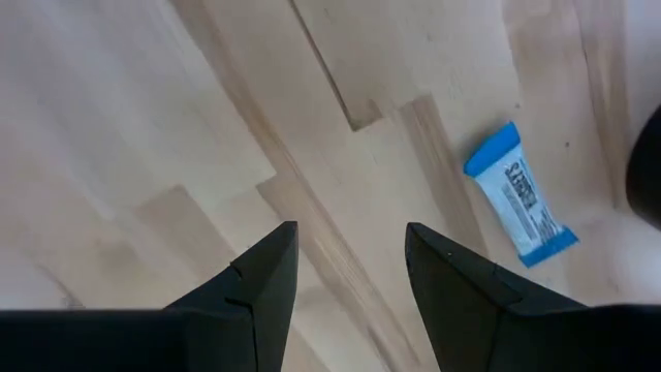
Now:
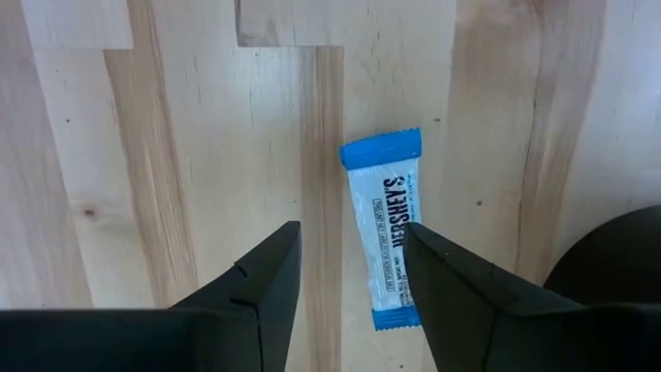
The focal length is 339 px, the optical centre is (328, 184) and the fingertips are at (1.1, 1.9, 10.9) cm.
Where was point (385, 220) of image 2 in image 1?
[515, 197]
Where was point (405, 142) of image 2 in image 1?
[506, 137]
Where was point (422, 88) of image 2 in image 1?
[499, 89]
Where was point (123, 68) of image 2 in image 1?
[275, 191]
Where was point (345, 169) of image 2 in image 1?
[471, 177]
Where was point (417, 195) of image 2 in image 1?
[529, 168]
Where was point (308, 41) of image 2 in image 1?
[403, 101]
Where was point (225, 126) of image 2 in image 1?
[365, 190]
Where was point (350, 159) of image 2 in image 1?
[473, 169]
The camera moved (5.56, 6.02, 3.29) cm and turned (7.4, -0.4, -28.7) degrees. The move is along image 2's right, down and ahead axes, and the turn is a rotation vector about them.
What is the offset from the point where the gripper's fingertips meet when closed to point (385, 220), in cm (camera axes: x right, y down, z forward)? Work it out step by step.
In image 1: (515, 197)
Lens distortion: small
Corrected for the turn = (515, 197) rotated by (-7.4, 0.4, 28.7) degrees = (483, 332)
Disparity in y = 332 - 220 = 112 px
Pixels from centre = 332 - 184 = 148 px
Depth = (focal length * move down - pixels from centre * move ahead) / disparity = (339 * 6.02 - 148 * 3.29) / 112 = (2040.78 - 486.92) / 112 = 1553.86 / 112 = 13.9 cm
Right of the camera = (x - centre x) * depth / focal length = (385 - 328) * 13.9 / 339 = 2.3 cm
Down from the camera = (y - centre y) * depth / focal length = (220 - 184) * 13.9 / 339 = 1.5 cm
From the fingertips = (right, down, depth) - fingertips = (2.3, 1.5, 13.9) - (1.1, 1.9, 10.9) = (1.2, -0.4, 3.0) cm
Between the fingers? no
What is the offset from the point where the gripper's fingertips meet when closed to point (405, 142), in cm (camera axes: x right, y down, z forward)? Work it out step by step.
In image 1: (506, 137)
Lens distortion: small
Corrected for the turn = (506, 137) rotated by (-7.4, 0.4, 28.7) degrees = (500, 272)
Disparity in y = 272 - 142 = 130 px
Pixels from centre = 272 - 184 = 88 px
Depth = (focal length * move down - pixels from centre * move ahead) / disparity = (339 * 6.02 - 88 * 3.29) / 130 = (2040.78 - 289.52) / 130 = 1751.26 / 130 = 13.5 cm
Right of the camera = (x - centre x) * depth / focal length = (405 - 328) * 13.5 / 339 = 3.1 cm
Down from the camera = (y - centre y) * depth / focal length = (142 - 184) * 13.5 / 339 = -1.7 cm
From the fingertips = (right, down, depth) - fingertips = (3.1, -1.7, 13.5) - (1.1, 1.9, 10.9) = (2.0, -3.6, 2.6) cm
Between the fingers? no
